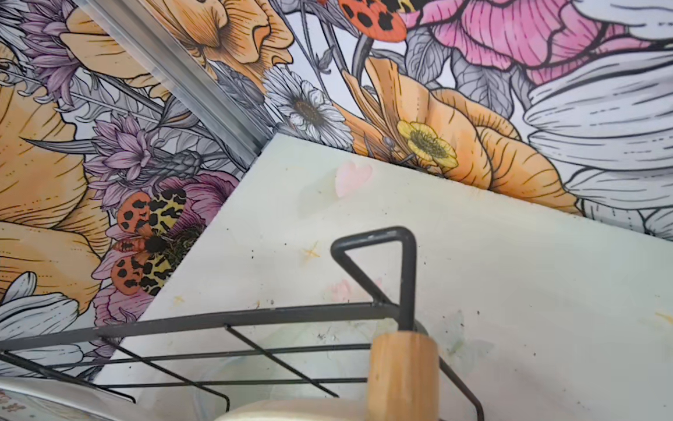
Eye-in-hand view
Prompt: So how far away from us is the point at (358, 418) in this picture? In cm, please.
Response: Approximately 10.4 cm

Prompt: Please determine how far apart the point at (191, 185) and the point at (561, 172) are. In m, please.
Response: Approximately 0.518 m

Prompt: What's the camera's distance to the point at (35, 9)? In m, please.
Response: Approximately 0.479 m

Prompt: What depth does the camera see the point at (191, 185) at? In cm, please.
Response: Approximately 62.5 cm

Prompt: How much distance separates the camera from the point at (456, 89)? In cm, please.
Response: Approximately 27.1 cm

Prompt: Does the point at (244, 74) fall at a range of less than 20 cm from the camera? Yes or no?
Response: No

